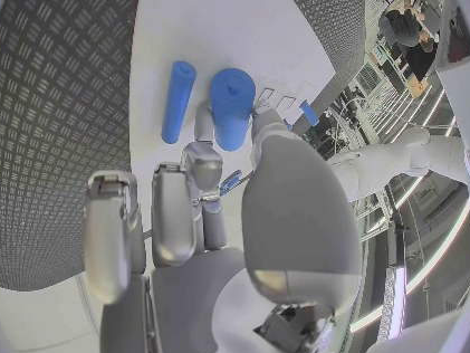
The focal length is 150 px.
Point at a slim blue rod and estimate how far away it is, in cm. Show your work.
Position in the image: (179, 99)
Edge pixels: (170, 144), (185, 61)
Span in the image = sqrt((185 - 170)**2 + (144 - 61)**2) = 84 px
Actual span ~ 4.8 cm
Depth = focal length * actual span / span in the image = 150 * 4.8 / 84 = 8.6 cm
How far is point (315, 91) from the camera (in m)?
0.274
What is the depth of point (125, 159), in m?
0.118
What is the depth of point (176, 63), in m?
0.078
